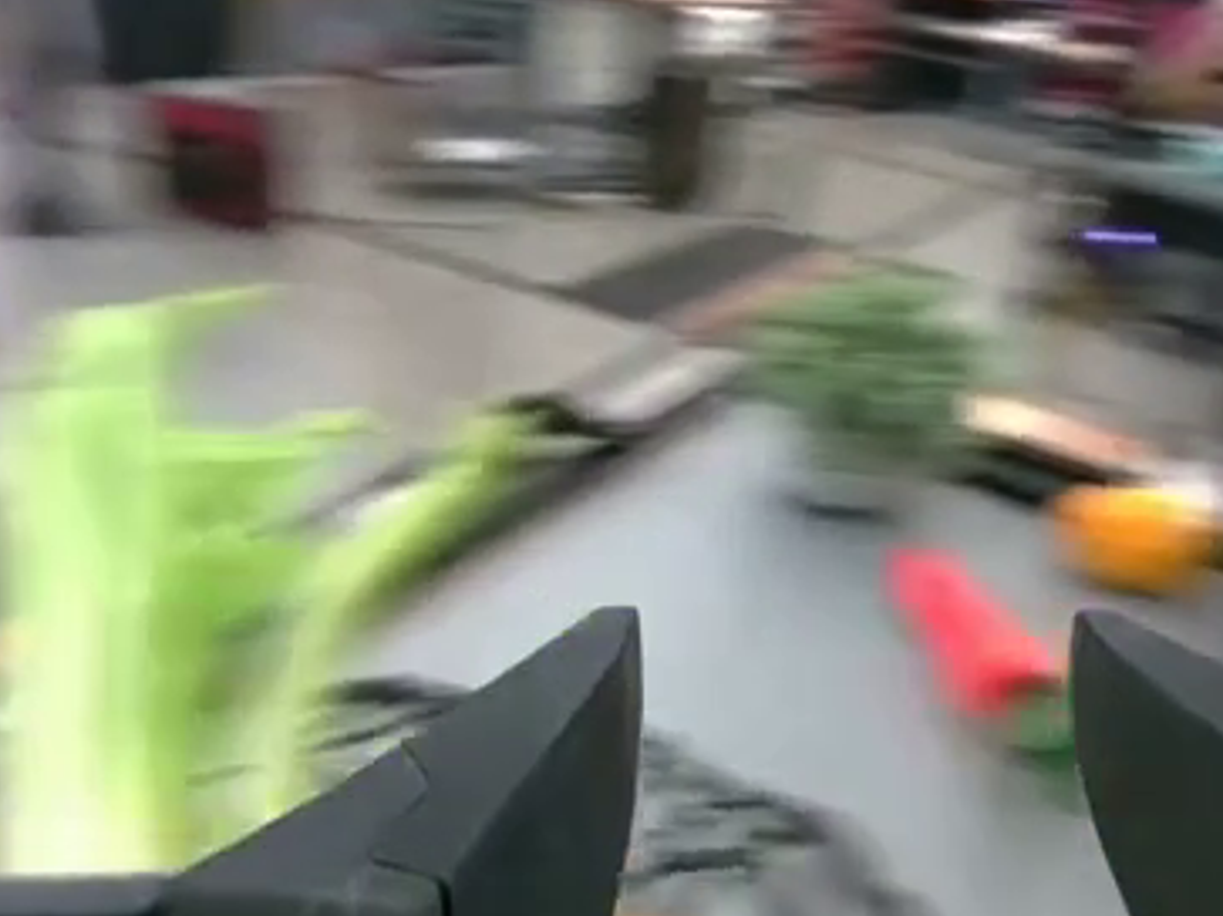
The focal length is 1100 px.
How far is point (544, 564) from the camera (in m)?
0.545
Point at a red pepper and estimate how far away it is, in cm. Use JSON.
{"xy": [995, 661], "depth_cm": 47.4}
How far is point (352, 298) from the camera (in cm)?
302.5
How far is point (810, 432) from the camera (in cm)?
59.1
